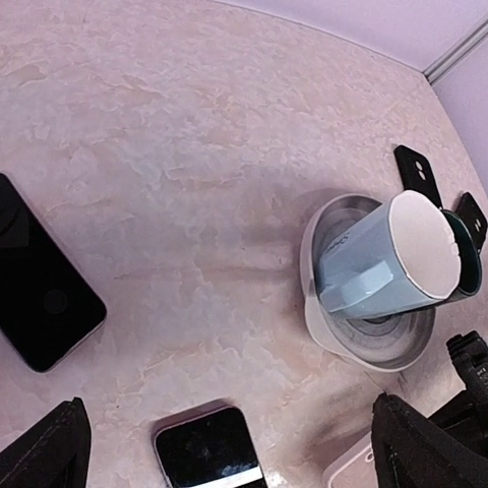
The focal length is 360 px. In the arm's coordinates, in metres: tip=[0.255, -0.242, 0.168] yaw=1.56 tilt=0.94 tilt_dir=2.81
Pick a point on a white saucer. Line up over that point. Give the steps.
White saucer: pixel (346, 341)
Spot straight below the gripper: (137, 404)
Error right in the picture ≈ 0.179 m
Error up in the picture ≈ 0.050 m
Picture right, in the arm's axes = (cos(yaw), sin(yaw)) = (cos(1.56), sin(1.56)) = (0.011, 1.000)
Picture up, in the arm's axes = (-sin(yaw), cos(yaw)) = (-1.000, 0.011)
Move = error right × picture right + error up × picture up = 0.179 × (0.011, 1.000) + 0.050 × (-1.000, 0.011) = (-0.048, 0.180) m
Goal = tip + move = (0.255, -0.242) + (-0.048, 0.180) = (0.207, -0.062) m
Distance to move = √((-0.048)² + 0.180²) = 0.186 m
Lined up already (within 0.02 m)? 0.186 ≥ 0.02, so no
